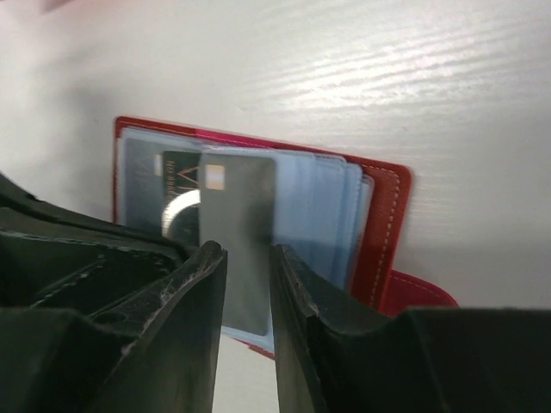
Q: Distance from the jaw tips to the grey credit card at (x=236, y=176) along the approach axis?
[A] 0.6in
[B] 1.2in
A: [B]
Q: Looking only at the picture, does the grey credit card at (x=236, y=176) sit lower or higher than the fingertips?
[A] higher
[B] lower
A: [A]
